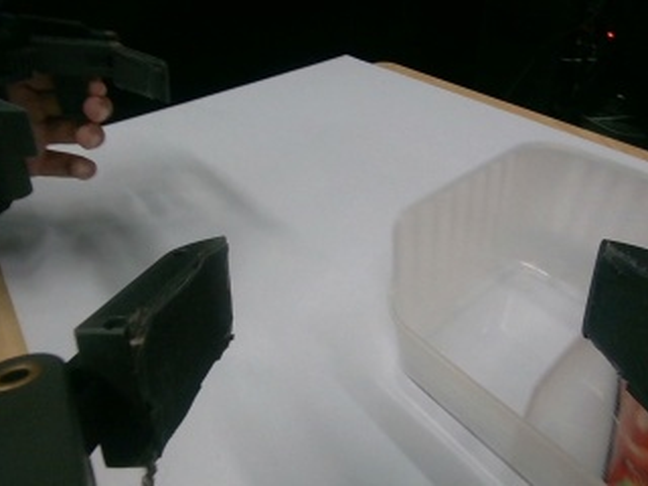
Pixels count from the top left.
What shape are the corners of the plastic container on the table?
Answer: The container has angled, cut-off corners.
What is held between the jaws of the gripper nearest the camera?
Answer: Nothing, the jaws are open.
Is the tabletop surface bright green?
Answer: No, the tabletop surface is white.
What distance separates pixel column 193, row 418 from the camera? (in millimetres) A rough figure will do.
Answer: ~238 millimetres.
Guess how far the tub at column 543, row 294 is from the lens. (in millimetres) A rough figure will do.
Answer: ~281 millimetres.
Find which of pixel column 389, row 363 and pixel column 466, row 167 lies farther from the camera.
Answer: Pixel column 466, row 167.
